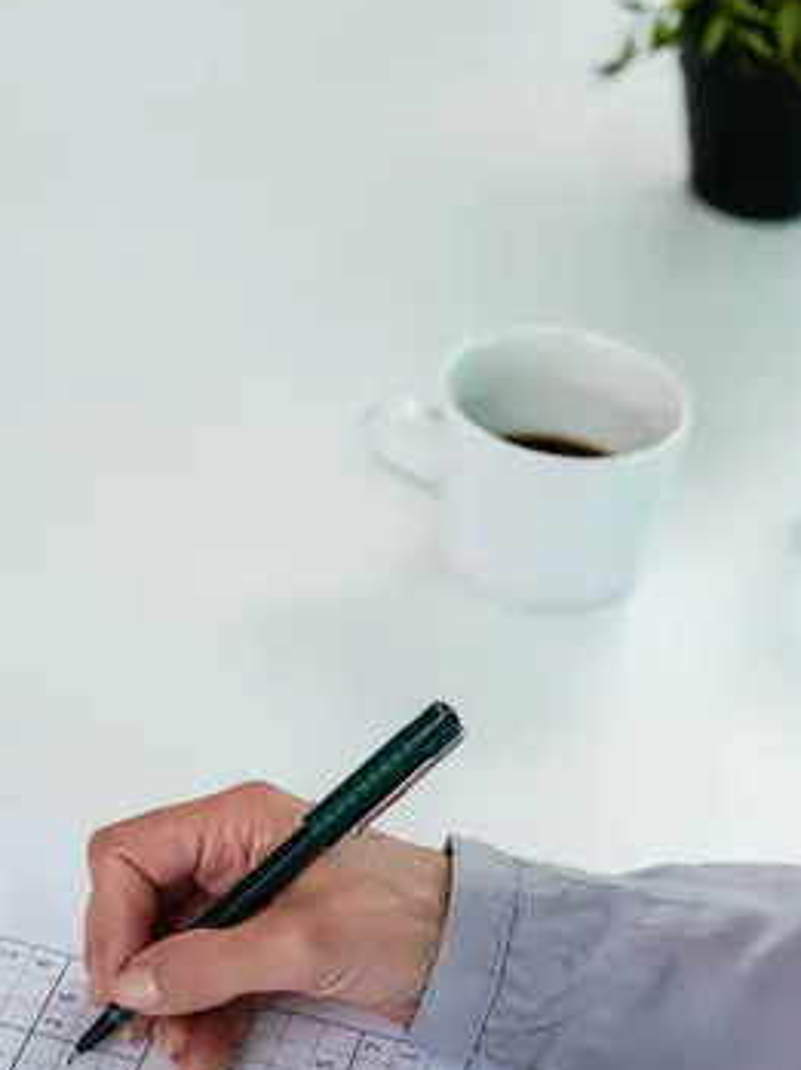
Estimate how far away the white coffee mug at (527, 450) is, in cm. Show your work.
Opposite edges: (364, 430), (688, 430)
True size: about 15.5 cm
Apparent size = 688 - 364 = 324 px
Focal length: about 2000 px
Distance from the camera = focal length * true size / apparent size = 2000 * 15.5 / 324 = 95.7 cm
